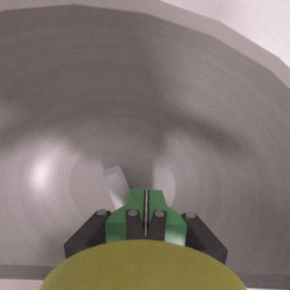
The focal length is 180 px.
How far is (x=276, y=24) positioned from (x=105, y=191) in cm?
14.1

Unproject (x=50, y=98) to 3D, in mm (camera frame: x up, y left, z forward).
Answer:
(22, 45, 87)

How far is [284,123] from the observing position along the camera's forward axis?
0.192 feet

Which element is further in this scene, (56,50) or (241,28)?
(241,28)

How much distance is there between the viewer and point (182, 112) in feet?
0.301

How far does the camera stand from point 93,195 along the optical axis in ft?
0.432

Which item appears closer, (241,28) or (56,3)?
(56,3)

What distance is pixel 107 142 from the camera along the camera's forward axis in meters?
0.118

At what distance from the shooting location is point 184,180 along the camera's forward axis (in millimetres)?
124

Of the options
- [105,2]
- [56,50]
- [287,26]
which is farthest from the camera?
[287,26]

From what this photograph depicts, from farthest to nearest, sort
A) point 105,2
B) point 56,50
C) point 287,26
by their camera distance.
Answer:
point 287,26 > point 56,50 > point 105,2

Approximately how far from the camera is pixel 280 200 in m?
0.084

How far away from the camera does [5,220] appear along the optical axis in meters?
0.114

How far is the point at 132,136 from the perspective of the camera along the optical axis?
0.378 feet

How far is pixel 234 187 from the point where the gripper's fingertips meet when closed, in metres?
0.053

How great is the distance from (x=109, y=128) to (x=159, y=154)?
0.035 m

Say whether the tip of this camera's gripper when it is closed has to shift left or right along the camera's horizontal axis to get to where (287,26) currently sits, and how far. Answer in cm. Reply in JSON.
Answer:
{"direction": "right", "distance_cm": 7.5}

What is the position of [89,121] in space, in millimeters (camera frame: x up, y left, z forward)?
(14, 33, 109)

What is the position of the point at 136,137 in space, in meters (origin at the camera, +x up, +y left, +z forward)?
(0.005, 0.005, 0.115)

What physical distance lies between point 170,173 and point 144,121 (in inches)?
1.62

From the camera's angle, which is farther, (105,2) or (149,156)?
(149,156)

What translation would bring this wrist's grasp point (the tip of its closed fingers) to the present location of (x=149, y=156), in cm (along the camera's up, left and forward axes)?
(3.0, -0.2, 0.2)

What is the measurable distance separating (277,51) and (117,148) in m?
0.107

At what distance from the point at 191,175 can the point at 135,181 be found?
0.038 metres

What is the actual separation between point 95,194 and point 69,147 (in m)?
0.039

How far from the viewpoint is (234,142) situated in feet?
0.287
